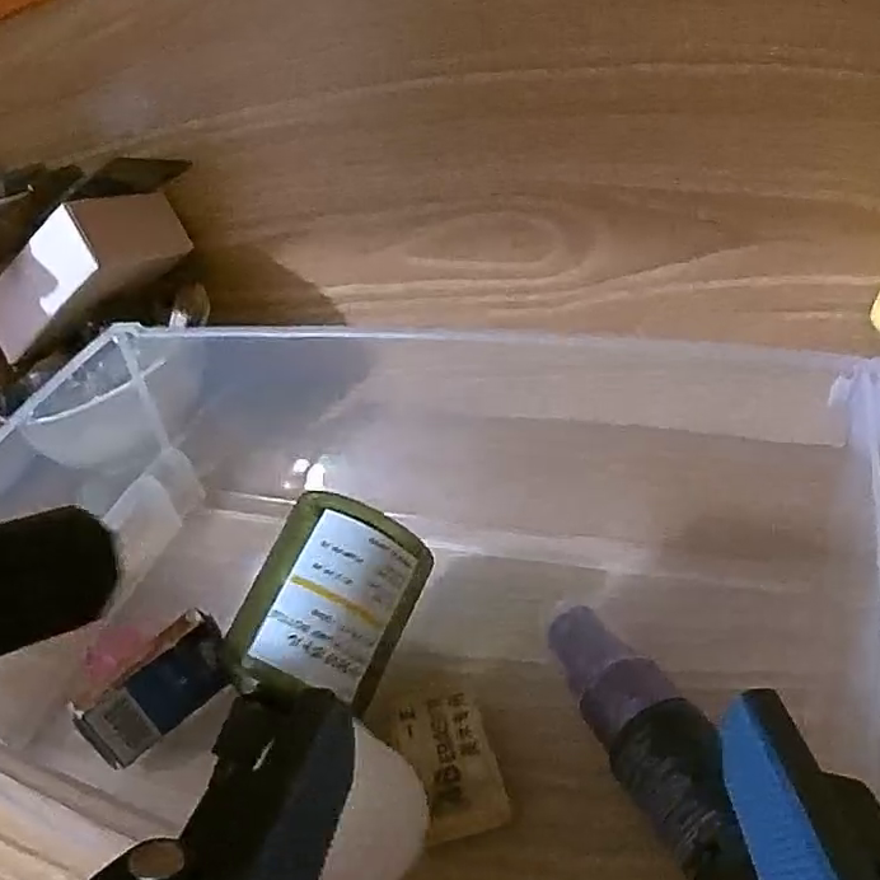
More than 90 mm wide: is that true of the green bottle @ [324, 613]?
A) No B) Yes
A
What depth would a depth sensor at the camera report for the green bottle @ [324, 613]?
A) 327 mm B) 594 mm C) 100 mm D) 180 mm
D
